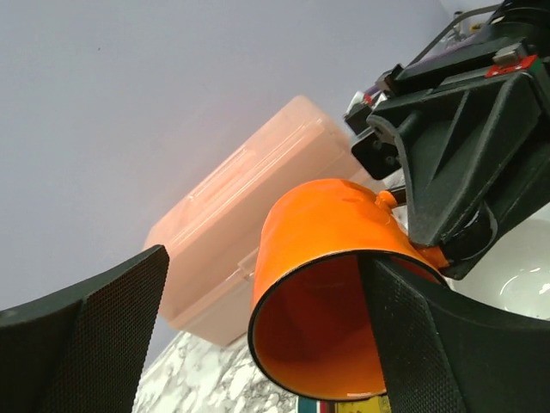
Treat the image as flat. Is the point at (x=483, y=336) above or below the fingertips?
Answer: The point at (x=483, y=336) appears below the fingertips in the image.
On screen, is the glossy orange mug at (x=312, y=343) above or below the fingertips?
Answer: The glossy orange mug at (x=312, y=343) appears below the fingertips in the photo.
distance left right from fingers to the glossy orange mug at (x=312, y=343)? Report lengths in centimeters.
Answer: The side offset from the fingertips to the glossy orange mug at (x=312, y=343) works out to 2.4 centimeters to the right.
